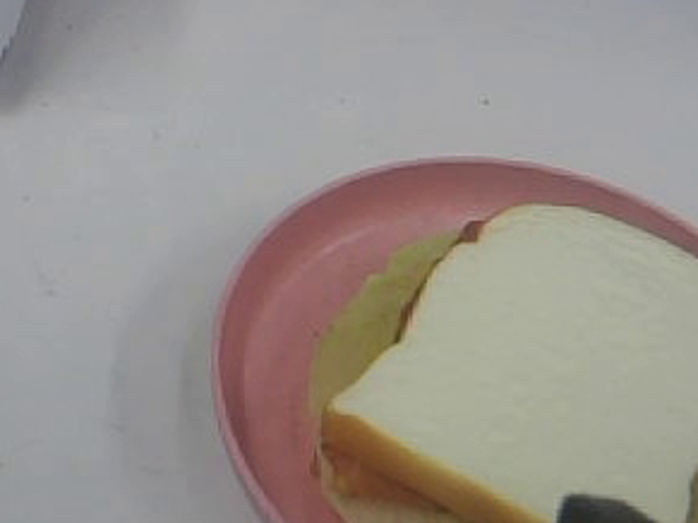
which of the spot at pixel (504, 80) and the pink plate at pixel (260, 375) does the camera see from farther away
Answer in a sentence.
From the camera's viewpoint, the farther of the spot at pixel (504, 80) and the pink plate at pixel (260, 375) is the spot at pixel (504, 80).
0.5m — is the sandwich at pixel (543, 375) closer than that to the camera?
Yes
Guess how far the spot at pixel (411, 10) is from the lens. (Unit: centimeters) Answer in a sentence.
From the viewpoint of this photo, the spot at pixel (411, 10) is 61cm away.
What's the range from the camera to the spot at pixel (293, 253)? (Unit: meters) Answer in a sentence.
The distance between the lens and the spot at pixel (293, 253) is 0.46m.
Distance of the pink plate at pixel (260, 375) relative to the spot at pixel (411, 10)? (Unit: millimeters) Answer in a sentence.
The distance from the spot at pixel (411, 10) to the pink plate at pixel (260, 375) is 248mm.
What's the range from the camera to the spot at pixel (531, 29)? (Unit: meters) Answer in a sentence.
The distance between the lens and the spot at pixel (531, 29) is 0.60m.
